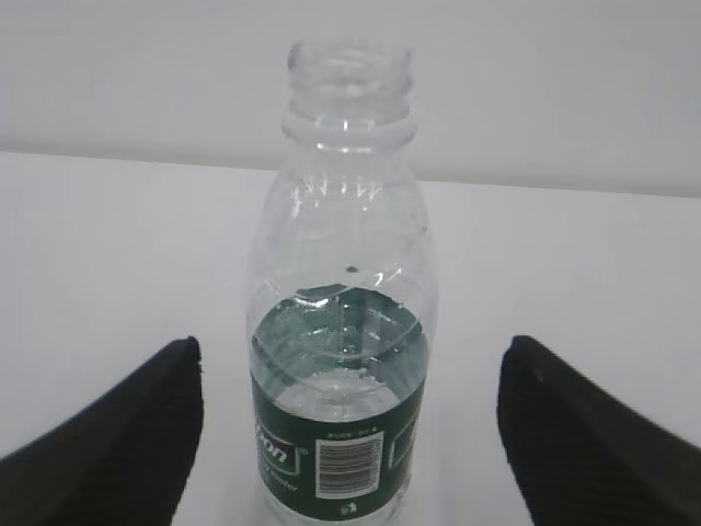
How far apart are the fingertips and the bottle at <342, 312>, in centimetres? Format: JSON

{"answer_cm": 2.7}

